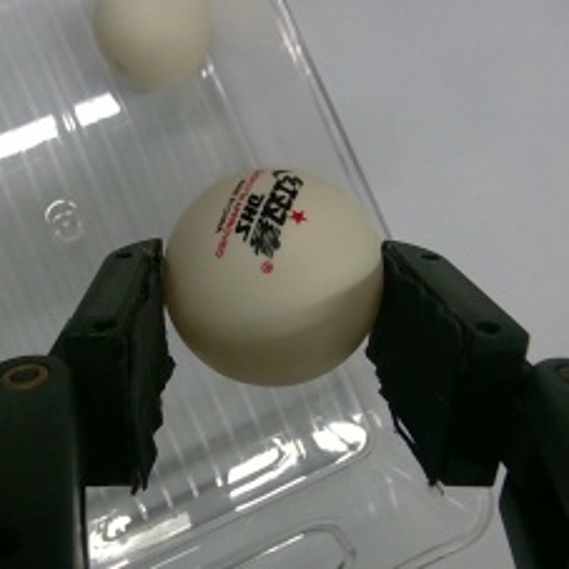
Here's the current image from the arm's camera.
Input: If the rule is 'grab the ping-pong ball located at x=274, y=259 unless it is farther from the camera than the white ball located at x=151, y=26', should the ping-pong ball located at x=274, y=259 be grabbed?
Output: yes
Input: Tapping the white ball located at x=151, y=26 on its left edge sends it which way, toward the centre or away from the centre of the image?
Output: toward the centre
Input: Using only one horizontal arrow key, which one, right or left, walks a crosshair from the ping-pong ball located at x=274, y=259 onto the white ball located at x=151, y=26?
Output: left
Input: Which would a tape measure from the camera show a smaller reading for, the ping-pong ball located at x=274, y=259 or the white ball located at x=151, y=26?
Output: the ping-pong ball
